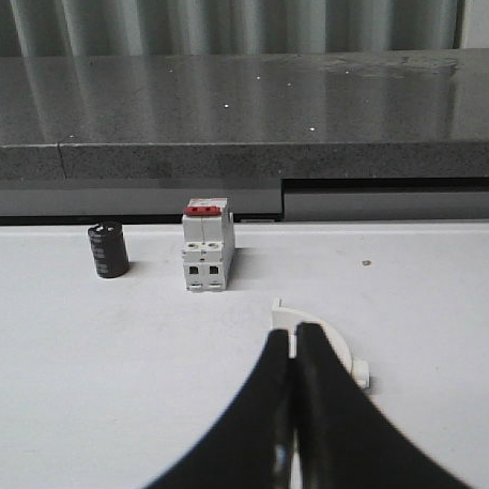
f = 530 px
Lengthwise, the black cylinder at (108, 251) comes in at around 53 millimetres.
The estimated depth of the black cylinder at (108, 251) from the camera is 485 millimetres.
